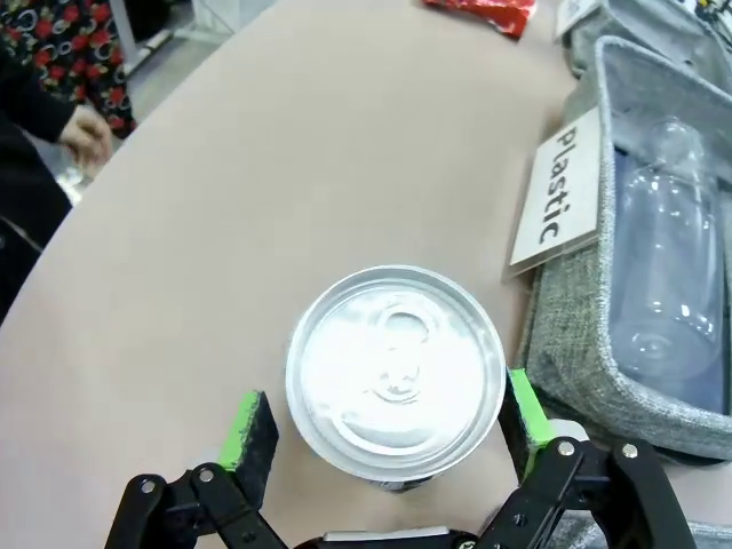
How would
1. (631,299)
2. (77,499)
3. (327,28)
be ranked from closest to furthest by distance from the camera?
(77,499) < (631,299) < (327,28)

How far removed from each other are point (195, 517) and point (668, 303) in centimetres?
32.4

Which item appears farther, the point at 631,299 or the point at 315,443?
the point at 631,299

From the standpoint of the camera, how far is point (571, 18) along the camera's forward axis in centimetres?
37.4

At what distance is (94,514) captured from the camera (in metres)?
0.169

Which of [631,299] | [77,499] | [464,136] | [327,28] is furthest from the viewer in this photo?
[327,28]

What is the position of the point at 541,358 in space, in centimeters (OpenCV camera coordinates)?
(9.2, 4.1, 20.3)

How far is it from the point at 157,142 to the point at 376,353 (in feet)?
0.862

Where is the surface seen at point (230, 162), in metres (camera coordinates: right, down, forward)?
(-0.094, -0.082, 0.269)

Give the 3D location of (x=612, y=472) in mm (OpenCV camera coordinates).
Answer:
(61, 47, 82)

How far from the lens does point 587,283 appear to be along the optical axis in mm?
179

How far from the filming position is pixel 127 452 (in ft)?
0.616

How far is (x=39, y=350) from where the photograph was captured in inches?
7.91

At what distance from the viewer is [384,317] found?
0.104 meters

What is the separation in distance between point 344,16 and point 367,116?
0.151m

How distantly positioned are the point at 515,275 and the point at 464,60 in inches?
8.84

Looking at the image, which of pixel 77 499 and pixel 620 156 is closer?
pixel 77 499

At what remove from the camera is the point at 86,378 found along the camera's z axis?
0.657 feet

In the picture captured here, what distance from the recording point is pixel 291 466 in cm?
19.8

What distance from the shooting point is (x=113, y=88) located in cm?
99.9

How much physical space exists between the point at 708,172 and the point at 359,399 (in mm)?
414

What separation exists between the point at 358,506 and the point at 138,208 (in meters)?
0.229

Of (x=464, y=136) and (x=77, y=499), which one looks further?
(x=464, y=136)
